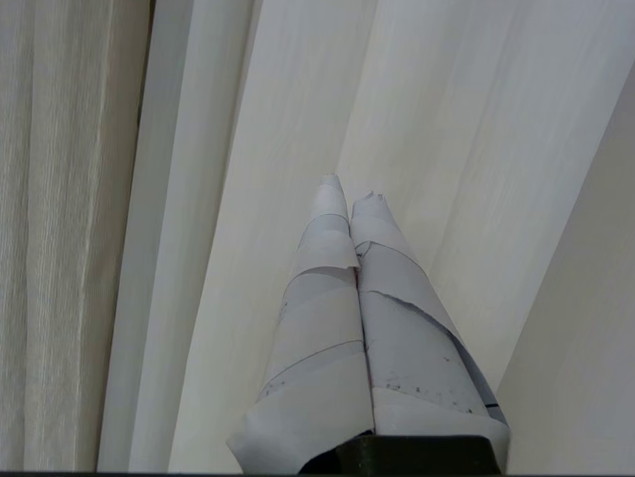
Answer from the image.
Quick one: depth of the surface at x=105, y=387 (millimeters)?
320mm.
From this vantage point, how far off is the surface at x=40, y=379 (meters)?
0.325m.
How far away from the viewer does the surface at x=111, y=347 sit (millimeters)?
312mm.
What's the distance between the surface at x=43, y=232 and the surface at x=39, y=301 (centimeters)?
5.1cm.
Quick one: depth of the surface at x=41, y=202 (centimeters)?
29.3cm.
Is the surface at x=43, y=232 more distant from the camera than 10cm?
Yes.
